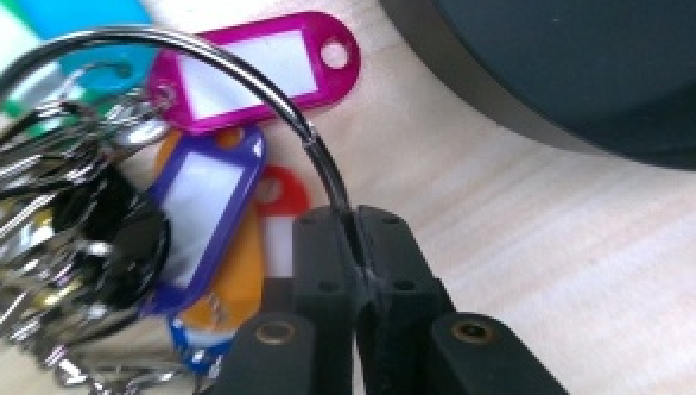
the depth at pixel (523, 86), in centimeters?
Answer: Around 12.9 cm.
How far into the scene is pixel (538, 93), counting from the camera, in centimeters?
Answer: Around 13.0 cm.
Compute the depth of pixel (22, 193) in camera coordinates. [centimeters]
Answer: Around 8.4 cm.
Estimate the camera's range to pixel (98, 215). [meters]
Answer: Around 0.105 m.
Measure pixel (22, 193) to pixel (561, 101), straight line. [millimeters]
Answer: Around 120 mm.
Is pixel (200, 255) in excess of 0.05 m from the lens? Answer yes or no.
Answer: Yes.
